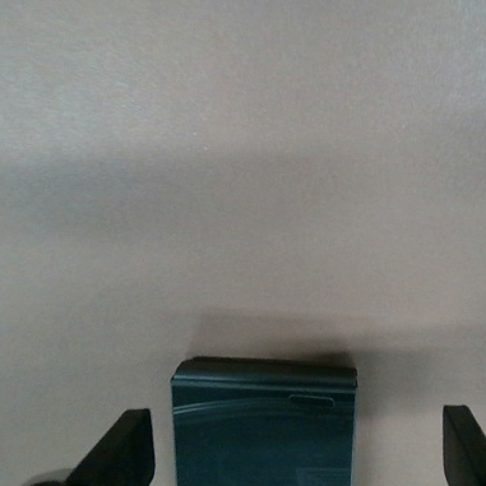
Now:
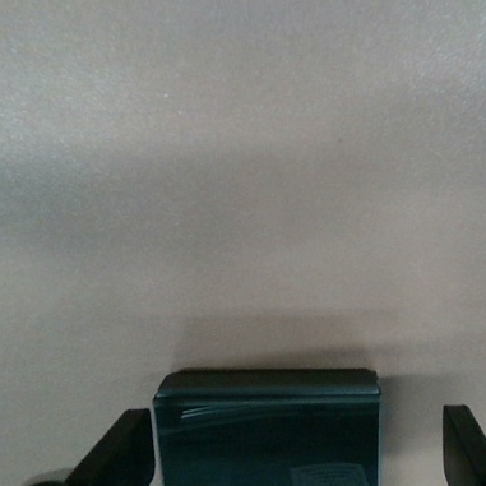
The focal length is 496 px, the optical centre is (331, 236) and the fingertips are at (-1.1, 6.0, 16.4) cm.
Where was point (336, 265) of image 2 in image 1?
[328, 264]
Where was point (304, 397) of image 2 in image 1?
[298, 387]
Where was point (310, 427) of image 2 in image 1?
[302, 416]
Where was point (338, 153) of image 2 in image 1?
[333, 164]
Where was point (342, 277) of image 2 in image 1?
[334, 275]
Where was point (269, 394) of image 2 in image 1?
[268, 382]
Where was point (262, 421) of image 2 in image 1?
[262, 406]
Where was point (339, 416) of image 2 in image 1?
[327, 406]
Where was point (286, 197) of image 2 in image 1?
[287, 201]
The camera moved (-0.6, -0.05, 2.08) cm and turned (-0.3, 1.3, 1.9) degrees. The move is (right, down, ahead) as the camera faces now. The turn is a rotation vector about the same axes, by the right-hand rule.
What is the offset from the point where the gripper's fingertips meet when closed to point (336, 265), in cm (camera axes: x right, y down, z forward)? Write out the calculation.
Match in image 1: (328, 264)
Lens distortion: small
With the camera's turn undone = (328, 264) rotated by (0.3, -1.3, -1.9) degrees = (318, 262)
Parallax in x = 318 − 336 = -18 px
Pixels from centre = 318 − 331 = -13 px
Depth = (focal length × move right − pixels from centre × move ahead) ÷ parallax = (496 × (-0.6) − (-13) × 2.08) ÷ (-18) = (-297.6 − (-27.04)) ÷ (-18) = -270.56 ÷ (-18) = 15.0 cm
Right of the camera = (x − centre x) × depth ÷ focal length = (336 − 331) × 15.0 ÷ 496 = 0.2 cm
Down from the camera = (y − centre y) × depth ÷ focal length = (265 − 236) × 15.0 ÷ 496 = 0.9 cm
Offset = (right, down, depth) − fingertips = (0.2, 0.9, 15.0) − (-1.1, 6.0, 16.4) = (1.3, -5.1, -1.4) cm
Would closing now pinch that exact spot? no
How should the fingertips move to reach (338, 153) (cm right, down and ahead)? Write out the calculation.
Match in image 1: (333, 164)
Lens distortion: small
With the camera's turn undone = (333, 164) rotated by (0.3, -1.3, -1.9) degrees = (319, 161)
Parallax in x = 319 − 338 = -19 px
Pixels from centre = 319 − 331 = -12 px
Depth = (focal length × move right − pixels from centre × move ahead) ÷ parallax = (496 × (-0.6) − (-12) × 2.08) ÷ (-19) = (-297.6 − (-24.96)) ÷ (-19) = -272.64 ÷ (-19) = 14.3 cm
Right of the camera = (x − centre x) × depth ÷ focal length = (338 − 331) × 14.3 ÷ 496 = 0.2 cm
Down from the camera = (y − centre y) × depth ÷ focal length = (153 − 236) × 14.3 ÷ 496 = -2.4 cm
Offset = (right, down, depth) − fingertips = (0.2, -2.4, 14.3) − (-1.1, 6.0, 16.4) = (1.3, -8.4, -2.1) cm
Would closing now pinch that exact spot? no
